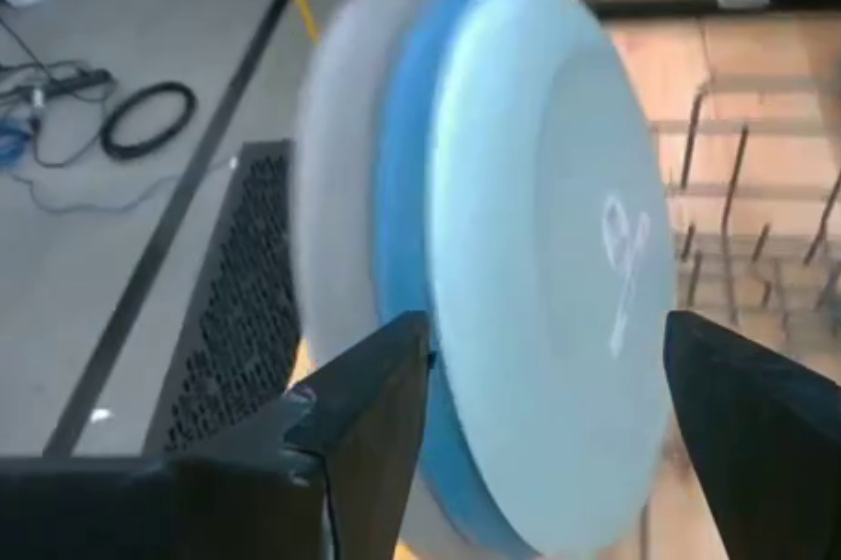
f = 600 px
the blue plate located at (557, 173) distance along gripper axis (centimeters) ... 11.8
